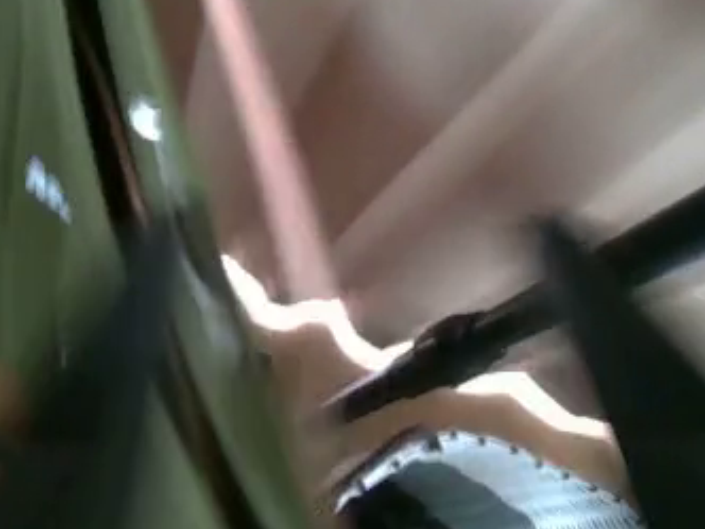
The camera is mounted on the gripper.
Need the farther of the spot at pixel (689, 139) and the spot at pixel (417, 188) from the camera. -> It's the spot at pixel (417, 188).
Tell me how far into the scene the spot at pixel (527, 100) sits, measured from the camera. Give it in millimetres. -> Its depth is about 609 millimeters.
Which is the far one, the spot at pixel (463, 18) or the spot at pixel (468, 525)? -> The spot at pixel (468, 525) is more distant.
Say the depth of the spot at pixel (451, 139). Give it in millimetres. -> 680 millimeters from the camera.
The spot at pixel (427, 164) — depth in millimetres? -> It's about 726 millimeters away.
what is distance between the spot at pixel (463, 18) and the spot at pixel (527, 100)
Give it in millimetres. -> It's about 119 millimeters.
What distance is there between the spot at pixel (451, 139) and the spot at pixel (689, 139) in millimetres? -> My estimate is 211 millimeters.
